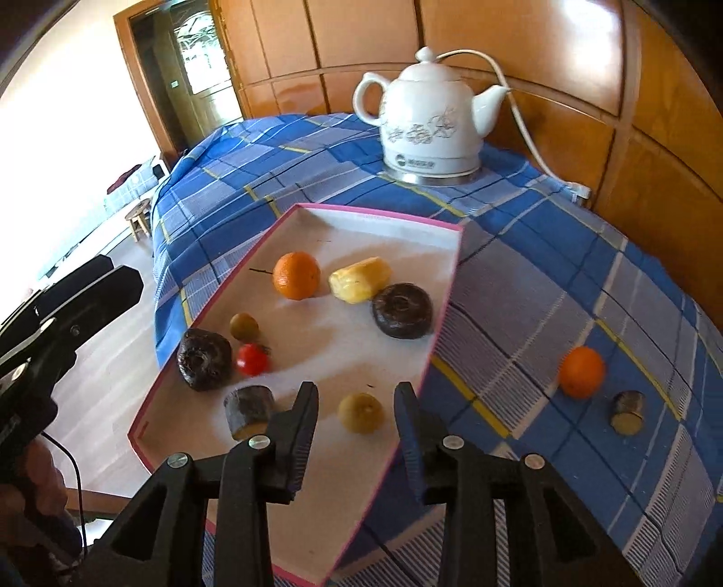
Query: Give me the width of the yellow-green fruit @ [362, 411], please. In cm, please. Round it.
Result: 3
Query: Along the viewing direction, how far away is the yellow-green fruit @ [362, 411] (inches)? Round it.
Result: 6
